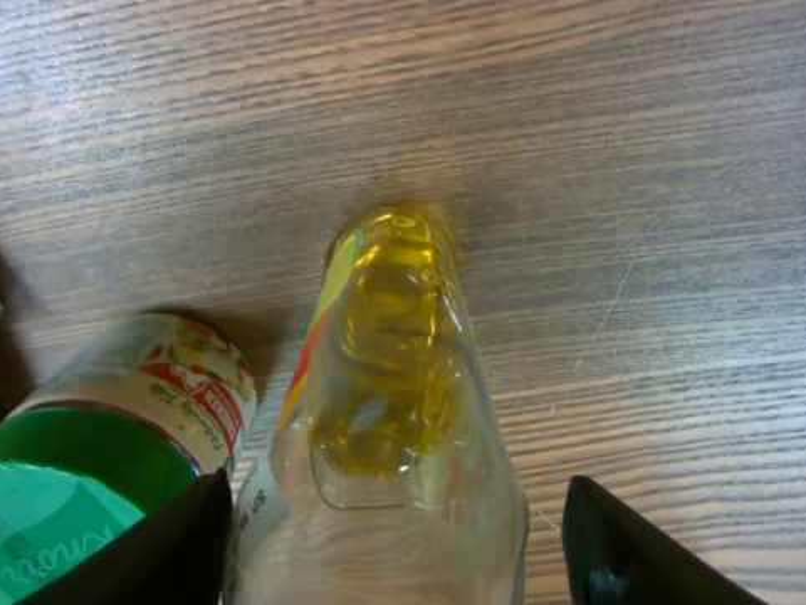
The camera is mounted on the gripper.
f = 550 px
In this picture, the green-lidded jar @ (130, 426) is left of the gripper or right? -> left
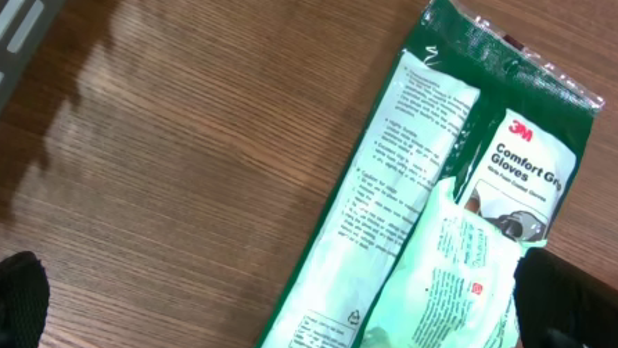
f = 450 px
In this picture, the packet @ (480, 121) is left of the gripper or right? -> right
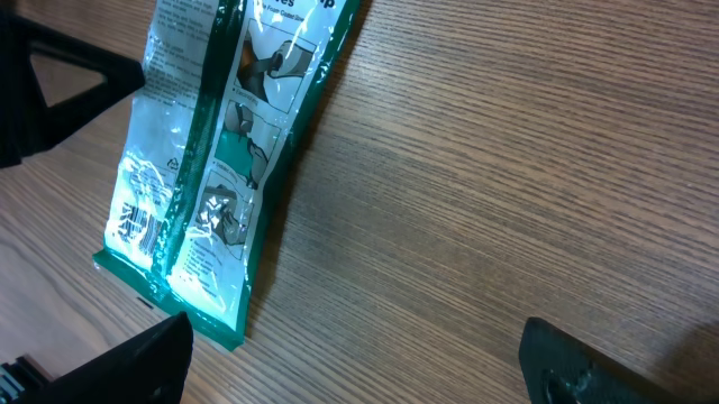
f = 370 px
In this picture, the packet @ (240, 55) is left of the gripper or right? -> left
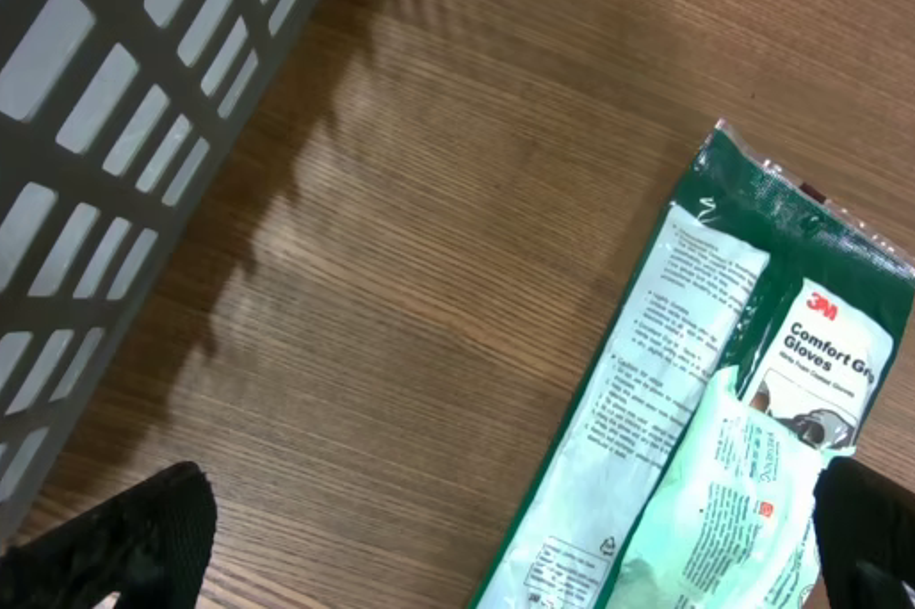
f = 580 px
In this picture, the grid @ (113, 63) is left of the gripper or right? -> left
